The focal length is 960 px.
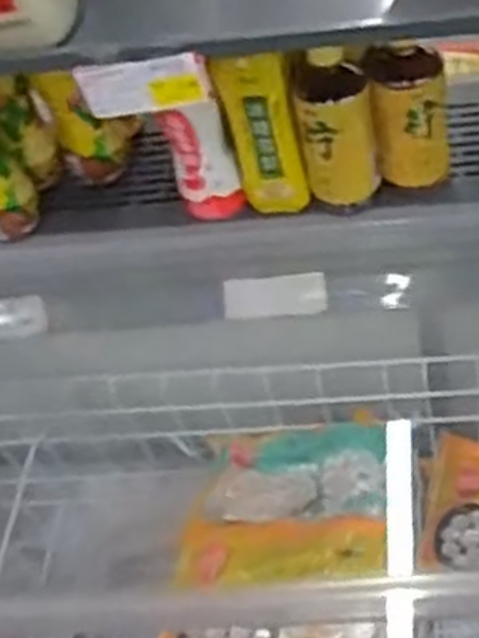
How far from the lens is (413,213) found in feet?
3.025

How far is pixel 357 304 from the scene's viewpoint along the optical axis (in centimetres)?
97.4

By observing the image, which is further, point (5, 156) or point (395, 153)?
point (5, 156)

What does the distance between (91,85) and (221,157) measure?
20.5 cm

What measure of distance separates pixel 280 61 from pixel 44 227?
32.2cm

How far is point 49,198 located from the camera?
105.6 cm

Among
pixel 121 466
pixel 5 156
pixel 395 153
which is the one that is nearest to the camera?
pixel 395 153

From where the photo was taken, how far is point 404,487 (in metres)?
2.808

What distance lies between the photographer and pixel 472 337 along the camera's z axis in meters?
0.985

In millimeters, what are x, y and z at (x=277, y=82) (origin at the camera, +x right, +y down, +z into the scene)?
(35, -203, 850)

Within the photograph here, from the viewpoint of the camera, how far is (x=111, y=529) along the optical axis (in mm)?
1232

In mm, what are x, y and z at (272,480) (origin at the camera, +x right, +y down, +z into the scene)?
(35, 170, 1000)

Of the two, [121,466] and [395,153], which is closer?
[395,153]

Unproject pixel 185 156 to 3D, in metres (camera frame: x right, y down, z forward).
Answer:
(-0.048, -0.148, 0.913)

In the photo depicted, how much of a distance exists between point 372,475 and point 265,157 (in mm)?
331

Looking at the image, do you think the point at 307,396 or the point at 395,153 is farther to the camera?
the point at 307,396

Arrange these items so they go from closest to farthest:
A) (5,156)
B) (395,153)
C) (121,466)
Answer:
1. (395,153)
2. (5,156)
3. (121,466)

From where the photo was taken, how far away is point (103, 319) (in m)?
1.050

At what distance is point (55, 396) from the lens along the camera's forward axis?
1062mm

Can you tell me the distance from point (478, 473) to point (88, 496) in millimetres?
480

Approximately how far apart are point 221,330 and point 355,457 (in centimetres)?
19.5

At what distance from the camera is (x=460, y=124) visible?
37.96 inches

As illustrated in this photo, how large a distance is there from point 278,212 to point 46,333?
0.291m
